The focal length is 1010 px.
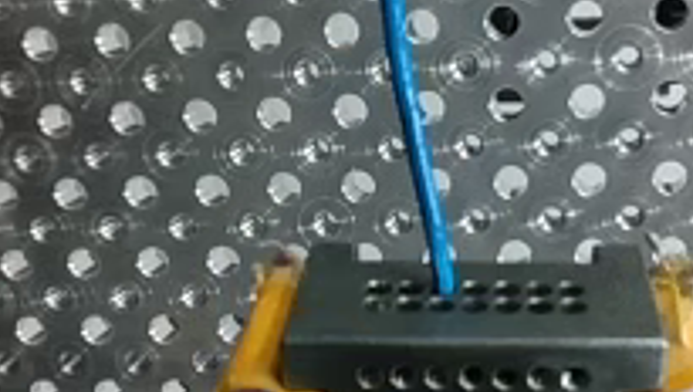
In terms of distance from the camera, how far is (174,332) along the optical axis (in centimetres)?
30.0

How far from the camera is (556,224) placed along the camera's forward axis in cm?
27.1

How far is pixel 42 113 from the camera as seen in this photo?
0.288m

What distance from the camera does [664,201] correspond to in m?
0.267

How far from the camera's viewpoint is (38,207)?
29.7 cm

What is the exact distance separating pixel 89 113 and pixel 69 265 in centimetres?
4.5

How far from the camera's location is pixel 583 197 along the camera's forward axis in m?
0.270

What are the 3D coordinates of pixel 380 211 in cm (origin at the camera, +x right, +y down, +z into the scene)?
(0.9, 0.4, 27.6)

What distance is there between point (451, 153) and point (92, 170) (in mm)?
98

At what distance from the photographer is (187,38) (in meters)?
0.274

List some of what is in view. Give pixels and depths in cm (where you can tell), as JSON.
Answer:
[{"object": "blue cable", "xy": [403, 76]}, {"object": "black connector", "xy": [468, 366], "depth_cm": 11.1}]

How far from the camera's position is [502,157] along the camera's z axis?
26.8cm

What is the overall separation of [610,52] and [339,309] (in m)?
0.165

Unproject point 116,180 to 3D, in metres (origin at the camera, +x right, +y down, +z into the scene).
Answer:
(-0.062, -0.004, 0.290)

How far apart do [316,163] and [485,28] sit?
2.28 inches
